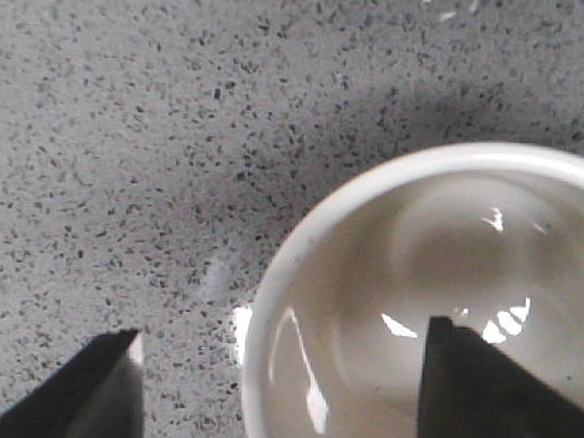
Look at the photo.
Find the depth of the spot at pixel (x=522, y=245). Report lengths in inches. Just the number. 8.4
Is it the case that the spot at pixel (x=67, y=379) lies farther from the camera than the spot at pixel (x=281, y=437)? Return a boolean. false
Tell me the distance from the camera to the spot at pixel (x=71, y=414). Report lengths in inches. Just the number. 3.4
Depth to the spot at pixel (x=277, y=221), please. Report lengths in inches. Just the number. 9.0
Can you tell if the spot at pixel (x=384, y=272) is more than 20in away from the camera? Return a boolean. false
